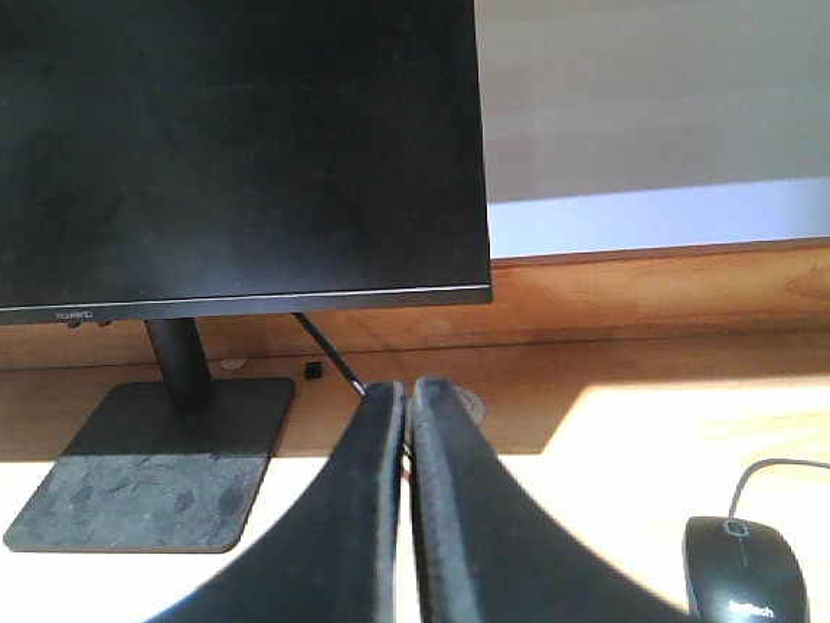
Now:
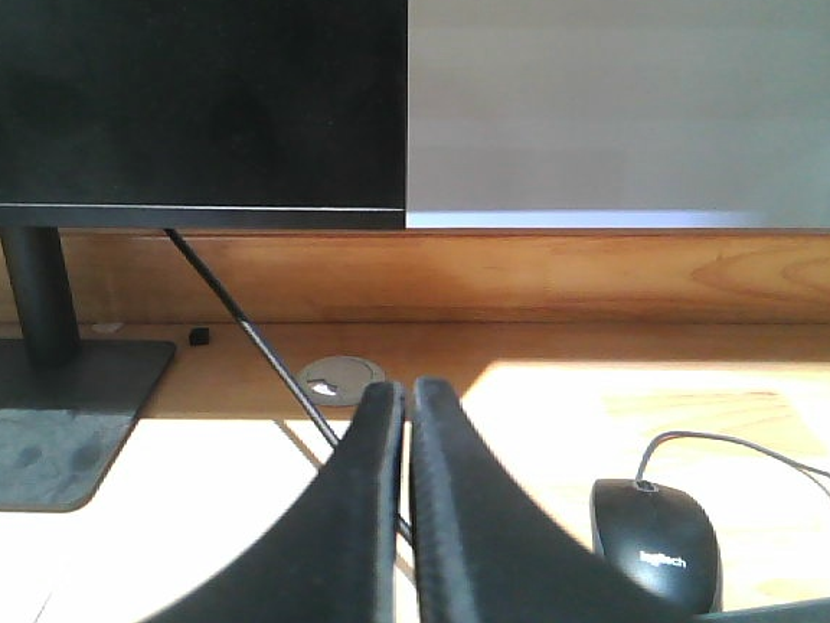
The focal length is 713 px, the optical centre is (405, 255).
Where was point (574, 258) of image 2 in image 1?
[662, 278]
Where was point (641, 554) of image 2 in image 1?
[731, 604]
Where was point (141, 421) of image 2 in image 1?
[273, 461]
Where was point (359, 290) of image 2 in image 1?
[454, 319]
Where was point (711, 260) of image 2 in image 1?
[805, 271]
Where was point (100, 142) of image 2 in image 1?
[219, 246]
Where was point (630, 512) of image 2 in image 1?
[721, 559]
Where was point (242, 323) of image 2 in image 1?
[353, 384]
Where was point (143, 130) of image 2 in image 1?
[255, 234]
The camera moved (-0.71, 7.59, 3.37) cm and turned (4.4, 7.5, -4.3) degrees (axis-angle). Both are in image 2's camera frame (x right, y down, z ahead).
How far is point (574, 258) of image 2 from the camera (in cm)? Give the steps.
Same point in image 1: (662, 278)
Lens distortion: small
Corrected for the turn = (662, 278) rotated by (-4.4, -7.5, 4.3) degrees = (558, 346)
Shift in y = 346 − 258 = 88 px
Pixels from centre = 346 − 255 = 91 px
Depth = (focal length × move down − pixels from centre × move ahead) ÷ shift = (713 × 7.59 − 91 × 3.37) ÷ 88 = (5411.67 − 306.67) ÷ 88 = 5105 ÷ 88 = 58.0 cm
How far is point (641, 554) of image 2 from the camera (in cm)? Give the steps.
Same point in image 1: (731, 604)
Lens distortion: small
Corrected for the turn = (731, 604) rotated by (-4.4, -7.5, 4.3) degrees = (607, 676)
Shift in y = 676 − 554 = 122 px
Pixels from centre = 676 − 255 = 421 px
Depth = (focal length × move down − pixels from centre × move ahead) ÷ shift = (713 × 7.59 − 421 × 3.37) ÷ 122 = (5411.67 − 1418.77) ÷ 122 = 3992.9 ÷ 122 = 32.7 cm
